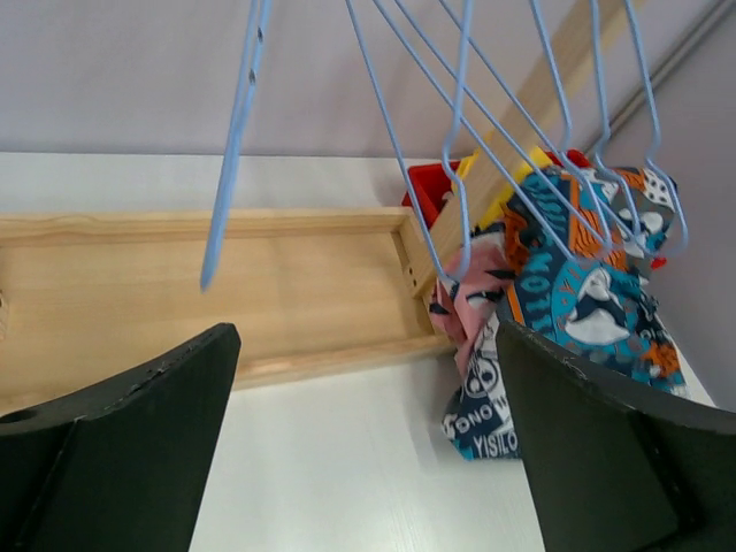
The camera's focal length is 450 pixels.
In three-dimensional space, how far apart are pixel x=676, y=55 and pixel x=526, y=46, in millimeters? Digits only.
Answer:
322
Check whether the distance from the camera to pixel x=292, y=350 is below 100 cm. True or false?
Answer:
True.
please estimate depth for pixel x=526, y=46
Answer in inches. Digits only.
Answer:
28.0
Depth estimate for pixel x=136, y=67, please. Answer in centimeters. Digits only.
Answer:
56.7
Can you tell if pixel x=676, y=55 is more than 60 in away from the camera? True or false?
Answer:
False.
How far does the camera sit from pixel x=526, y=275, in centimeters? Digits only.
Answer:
51.3
